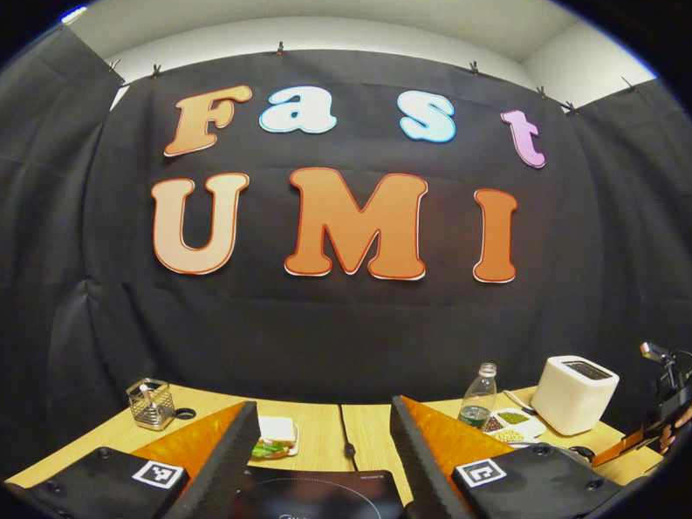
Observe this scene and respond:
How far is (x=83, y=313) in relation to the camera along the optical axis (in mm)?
477

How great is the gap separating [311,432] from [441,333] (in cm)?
41.7

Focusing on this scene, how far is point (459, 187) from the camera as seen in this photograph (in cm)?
67.4

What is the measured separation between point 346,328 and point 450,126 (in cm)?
71.5

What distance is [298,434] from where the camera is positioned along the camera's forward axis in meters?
0.438

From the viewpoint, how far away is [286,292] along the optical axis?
64.8 centimetres

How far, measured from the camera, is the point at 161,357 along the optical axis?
24.48 inches

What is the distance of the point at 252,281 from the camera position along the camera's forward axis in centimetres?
64.5

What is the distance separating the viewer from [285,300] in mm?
647

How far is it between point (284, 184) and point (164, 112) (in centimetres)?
57.6

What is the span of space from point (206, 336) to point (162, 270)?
0.238m

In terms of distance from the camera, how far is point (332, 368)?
2.119 feet

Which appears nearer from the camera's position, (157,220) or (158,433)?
(158,433)

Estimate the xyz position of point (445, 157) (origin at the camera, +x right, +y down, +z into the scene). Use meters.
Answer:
(0.278, -0.319, 0.679)

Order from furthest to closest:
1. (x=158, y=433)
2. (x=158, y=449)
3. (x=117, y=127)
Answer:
(x=117, y=127)
(x=158, y=433)
(x=158, y=449)

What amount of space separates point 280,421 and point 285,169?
0.659m

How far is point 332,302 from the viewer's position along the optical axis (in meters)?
0.652

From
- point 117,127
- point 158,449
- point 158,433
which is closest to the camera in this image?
point 158,449

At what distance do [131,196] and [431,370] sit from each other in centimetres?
103.3

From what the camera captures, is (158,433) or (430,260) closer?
(158,433)

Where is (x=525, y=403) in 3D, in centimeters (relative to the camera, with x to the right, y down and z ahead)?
(49.8, 41.6, 52.2)

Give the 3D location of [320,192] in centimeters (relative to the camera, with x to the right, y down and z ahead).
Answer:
(-5.9, -18.8, 66.0)
